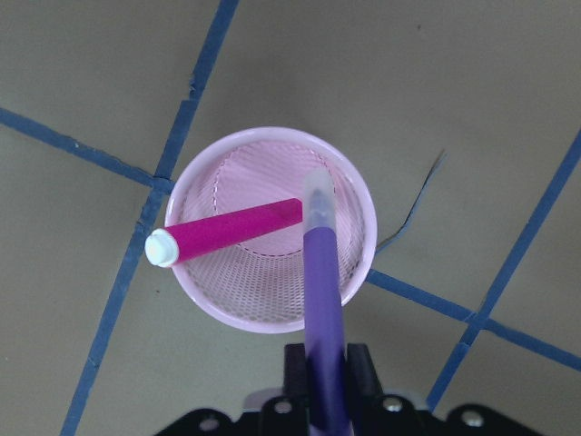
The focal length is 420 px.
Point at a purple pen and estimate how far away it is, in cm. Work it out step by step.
Position in the image: (323, 317)
Opposite edges: (304, 303), (340, 301)
Size in pixels = √((340 - 304)² + (303 - 301)²) = 36 px
Real size ≈ 1.4 cm
Distance = focal length · real size / size in pixels = 420 · 1.4 / 36 = 16.3 cm
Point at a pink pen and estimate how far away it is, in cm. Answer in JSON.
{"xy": [180, 242], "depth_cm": 16.2}
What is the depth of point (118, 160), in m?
0.26
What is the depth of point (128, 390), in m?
0.30
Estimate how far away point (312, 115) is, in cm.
26.2
